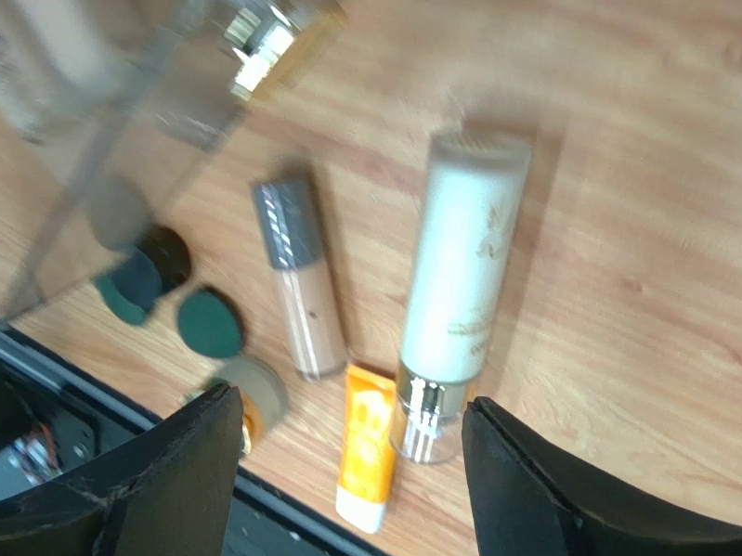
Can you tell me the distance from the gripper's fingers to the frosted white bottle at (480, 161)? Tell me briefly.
The distance separating the frosted white bottle at (480, 161) from the fingertips is 14.0 cm.
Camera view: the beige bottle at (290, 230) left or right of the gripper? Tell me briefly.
Relative to the end effector, the beige bottle at (290, 230) falls on the left.
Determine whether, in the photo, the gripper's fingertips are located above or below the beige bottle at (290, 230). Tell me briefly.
In the photo, the gripper's fingertips are below the beige bottle at (290, 230).
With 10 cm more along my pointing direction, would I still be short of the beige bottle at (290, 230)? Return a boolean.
true
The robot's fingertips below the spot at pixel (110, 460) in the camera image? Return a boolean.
False.
